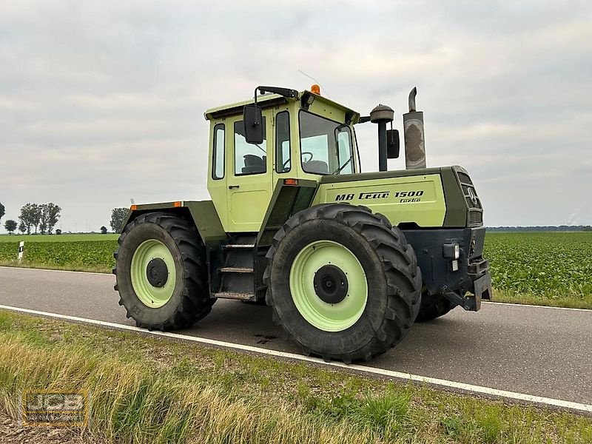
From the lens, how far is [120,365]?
331cm

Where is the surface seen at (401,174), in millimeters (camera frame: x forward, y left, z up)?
(4840, -1143, 517)

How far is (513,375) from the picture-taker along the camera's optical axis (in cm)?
391

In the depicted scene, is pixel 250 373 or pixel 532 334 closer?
pixel 250 373

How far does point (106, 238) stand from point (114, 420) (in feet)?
211

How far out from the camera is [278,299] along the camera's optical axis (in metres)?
4.62

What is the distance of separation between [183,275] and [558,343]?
4.34m

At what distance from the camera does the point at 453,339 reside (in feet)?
16.8

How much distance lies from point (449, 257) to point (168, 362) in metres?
2.91

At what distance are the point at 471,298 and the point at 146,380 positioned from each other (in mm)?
3058

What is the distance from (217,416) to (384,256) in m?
2.09

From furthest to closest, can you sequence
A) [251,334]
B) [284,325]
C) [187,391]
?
[251,334]
[284,325]
[187,391]

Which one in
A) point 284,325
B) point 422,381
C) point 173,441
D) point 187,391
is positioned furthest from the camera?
point 284,325

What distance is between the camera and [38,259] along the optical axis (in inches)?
699

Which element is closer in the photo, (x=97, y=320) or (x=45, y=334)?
(x=45, y=334)

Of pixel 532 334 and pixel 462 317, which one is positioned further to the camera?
pixel 462 317

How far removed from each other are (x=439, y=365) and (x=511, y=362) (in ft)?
2.32

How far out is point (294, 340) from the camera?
4539mm

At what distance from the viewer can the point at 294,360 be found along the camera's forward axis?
4.37 m

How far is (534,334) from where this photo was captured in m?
5.27

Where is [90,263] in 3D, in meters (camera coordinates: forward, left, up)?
(15.55, 7.15, -1.43)

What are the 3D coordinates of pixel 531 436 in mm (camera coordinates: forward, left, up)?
(2684, -1416, -1287)

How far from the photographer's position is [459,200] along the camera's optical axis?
454 cm
